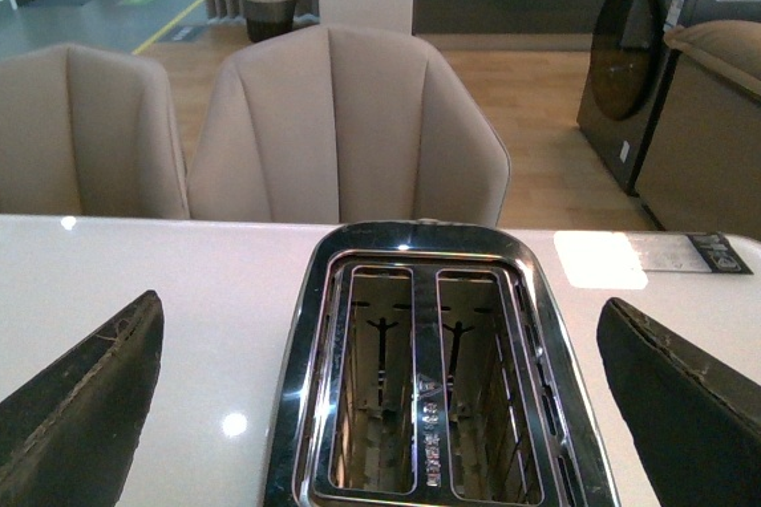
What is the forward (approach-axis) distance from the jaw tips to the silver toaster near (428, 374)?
110 millimeters
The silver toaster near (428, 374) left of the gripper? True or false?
false
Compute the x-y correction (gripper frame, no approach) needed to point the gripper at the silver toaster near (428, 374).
right by 39 millimeters / down by 143 millimeters
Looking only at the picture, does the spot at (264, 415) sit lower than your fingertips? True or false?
true
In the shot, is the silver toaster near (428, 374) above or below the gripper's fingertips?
below
